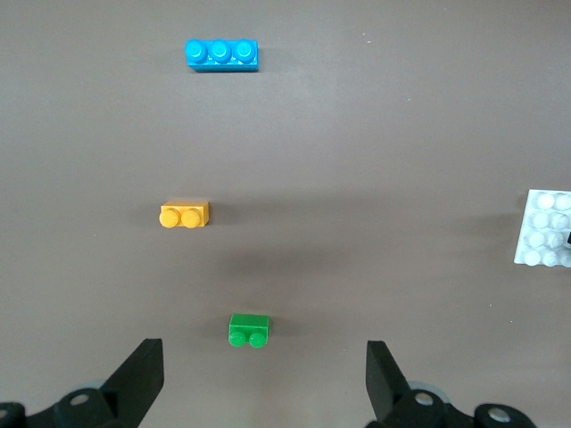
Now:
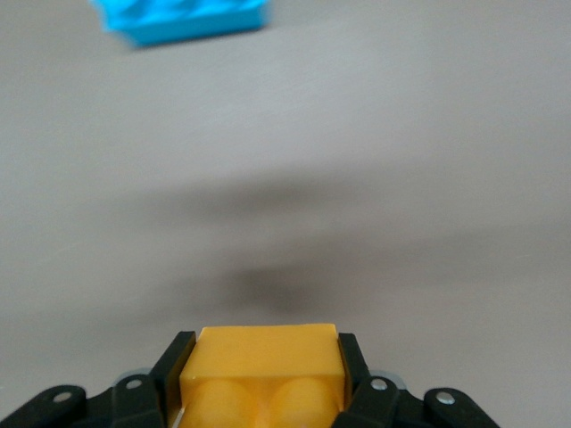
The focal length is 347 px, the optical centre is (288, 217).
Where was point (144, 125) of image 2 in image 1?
[193, 109]
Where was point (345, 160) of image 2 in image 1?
[290, 141]
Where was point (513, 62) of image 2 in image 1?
[378, 104]
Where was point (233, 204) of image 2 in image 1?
[231, 155]
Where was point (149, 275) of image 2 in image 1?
[183, 186]
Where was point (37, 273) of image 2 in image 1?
[126, 176]
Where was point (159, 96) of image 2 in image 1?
[202, 96]
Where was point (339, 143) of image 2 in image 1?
[288, 132]
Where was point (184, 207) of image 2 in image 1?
[206, 153]
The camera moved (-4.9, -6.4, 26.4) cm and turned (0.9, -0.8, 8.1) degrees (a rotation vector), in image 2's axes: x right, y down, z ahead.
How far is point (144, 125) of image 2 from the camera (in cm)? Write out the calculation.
In image 1: (193, 109)
Lens distortion: small
Corrected for the turn = (193, 109) rotated by (-0.9, 0.8, -8.1) degrees = (185, 129)
Shift in x = 185 - 144 = 41 px
Pixels from centre = 185 - 288 = -103 px
Depth = (focal length × move right - pixels from centre × move ahead) / shift = (347 × (-4.9) - (-103) × 26.4) / 41 = (-1700.3 - (-2719.2)) / 41 = 1018.9 / 41 = 24.9 cm
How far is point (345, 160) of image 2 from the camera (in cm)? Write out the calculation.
In image 1: (290, 141)
Lens distortion: small
Corrected for the turn = (290, 141) rotated by (-0.9, 0.8, -8.1) degrees = (285, 147)
Shift in x = 285 - 345 = -60 px
Pixels from centre = 285 - 288 = -3 px
Depth = (focal length × move right - pixels from centre × move ahead) / shift = (347 × (-4.9) - (-3) × 26.4) / (-60) = (-1700.3 - (-79.2)) / (-60) = -1621.1 / (-60) = 27.0 cm
